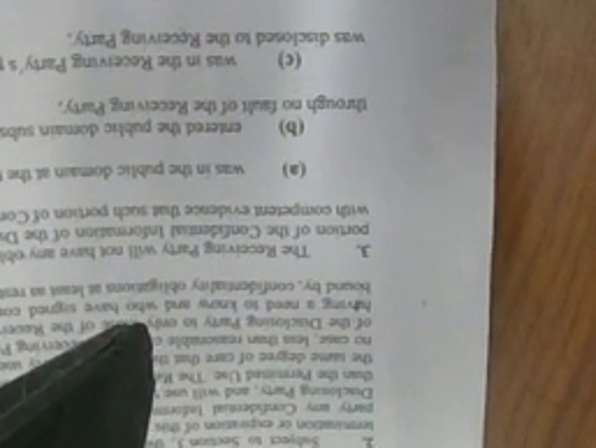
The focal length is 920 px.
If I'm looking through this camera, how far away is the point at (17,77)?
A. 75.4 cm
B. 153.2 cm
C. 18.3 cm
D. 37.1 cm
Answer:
C. 18.3 cm
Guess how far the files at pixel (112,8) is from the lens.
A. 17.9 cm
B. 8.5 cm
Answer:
A. 17.9 cm
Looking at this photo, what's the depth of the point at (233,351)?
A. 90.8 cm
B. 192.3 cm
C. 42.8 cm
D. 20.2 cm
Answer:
D. 20.2 cm
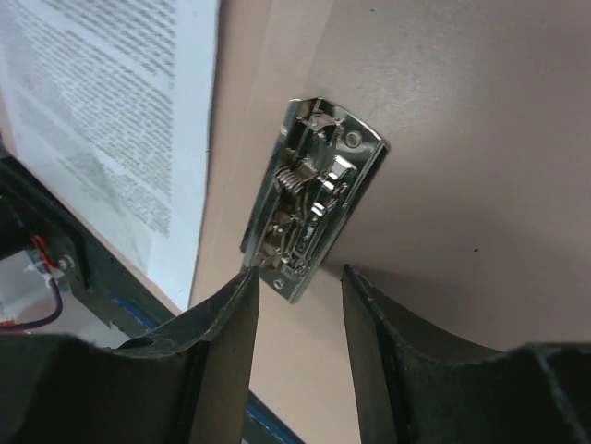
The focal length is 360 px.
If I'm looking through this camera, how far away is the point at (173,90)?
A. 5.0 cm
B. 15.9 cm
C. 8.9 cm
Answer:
B. 15.9 cm
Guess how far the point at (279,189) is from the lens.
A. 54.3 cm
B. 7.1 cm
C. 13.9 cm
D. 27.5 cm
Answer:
C. 13.9 cm
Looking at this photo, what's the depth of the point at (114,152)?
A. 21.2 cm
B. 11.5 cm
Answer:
A. 21.2 cm
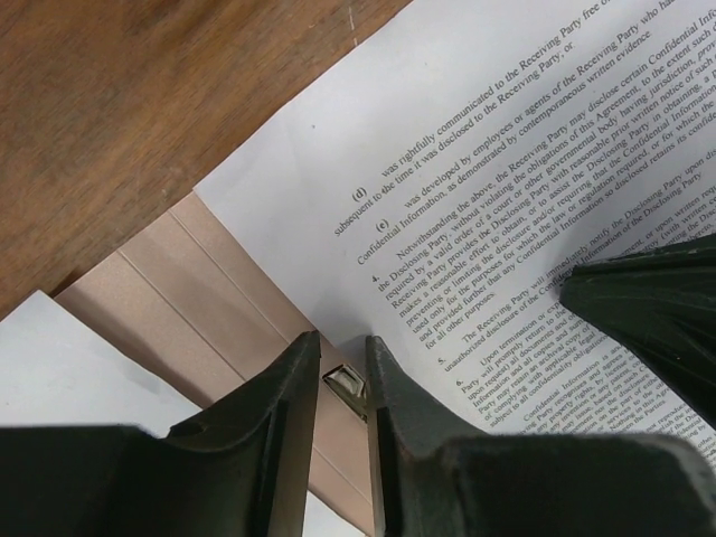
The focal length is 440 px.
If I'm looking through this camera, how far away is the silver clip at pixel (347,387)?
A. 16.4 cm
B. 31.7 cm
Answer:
A. 16.4 cm
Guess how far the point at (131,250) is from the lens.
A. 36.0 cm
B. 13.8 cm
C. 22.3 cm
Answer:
B. 13.8 cm
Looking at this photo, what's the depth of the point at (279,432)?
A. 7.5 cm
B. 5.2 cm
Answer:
A. 7.5 cm
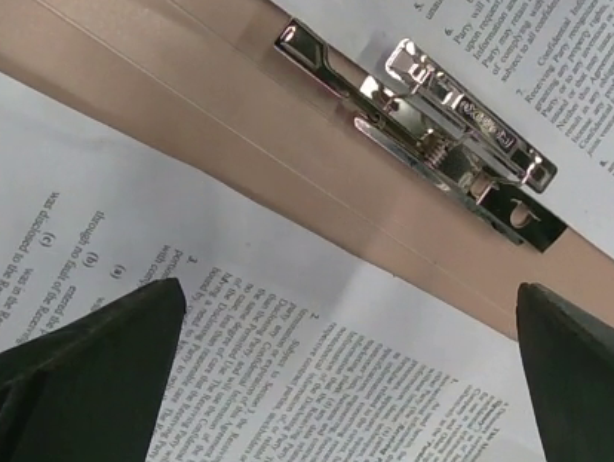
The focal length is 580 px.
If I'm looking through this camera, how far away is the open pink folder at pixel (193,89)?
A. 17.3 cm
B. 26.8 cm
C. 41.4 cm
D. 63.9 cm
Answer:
A. 17.3 cm
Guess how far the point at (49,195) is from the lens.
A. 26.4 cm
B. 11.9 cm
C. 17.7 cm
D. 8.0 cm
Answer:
C. 17.7 cm
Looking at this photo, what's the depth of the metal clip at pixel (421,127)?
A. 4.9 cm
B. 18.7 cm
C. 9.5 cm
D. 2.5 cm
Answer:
B. 18.7 cm
